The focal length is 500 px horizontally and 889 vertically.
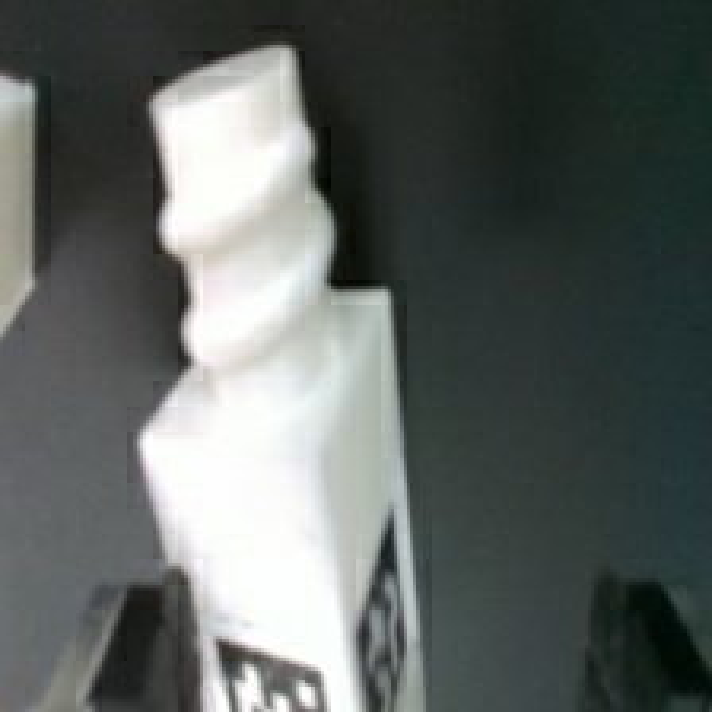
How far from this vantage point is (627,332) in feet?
0.391

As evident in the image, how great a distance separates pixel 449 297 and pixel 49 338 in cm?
8.0

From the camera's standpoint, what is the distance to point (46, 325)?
0.095m

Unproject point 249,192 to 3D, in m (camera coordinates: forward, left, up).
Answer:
(0.067, 0.015, 0.012)

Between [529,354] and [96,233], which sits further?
[529,354]

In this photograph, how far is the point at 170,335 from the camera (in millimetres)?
100

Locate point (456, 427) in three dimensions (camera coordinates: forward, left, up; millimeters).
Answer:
(117, -22, -10)

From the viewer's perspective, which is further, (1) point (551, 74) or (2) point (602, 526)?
(2) point (602, 526)

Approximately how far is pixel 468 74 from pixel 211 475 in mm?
65

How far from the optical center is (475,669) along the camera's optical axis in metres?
0.135

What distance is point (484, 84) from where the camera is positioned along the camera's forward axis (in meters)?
0.100

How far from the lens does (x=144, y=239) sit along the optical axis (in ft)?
0.312

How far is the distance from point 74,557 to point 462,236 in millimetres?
91

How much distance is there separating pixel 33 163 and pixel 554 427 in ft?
0.372

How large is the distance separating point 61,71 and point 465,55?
0.073 metres

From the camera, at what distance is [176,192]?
65 mm

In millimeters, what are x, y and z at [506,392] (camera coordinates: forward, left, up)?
(117, -34, -6)

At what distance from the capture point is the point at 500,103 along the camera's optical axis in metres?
0.101

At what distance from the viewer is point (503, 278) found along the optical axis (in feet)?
0.362

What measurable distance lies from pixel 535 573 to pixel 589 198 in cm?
5.6

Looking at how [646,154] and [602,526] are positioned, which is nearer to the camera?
[646,154]
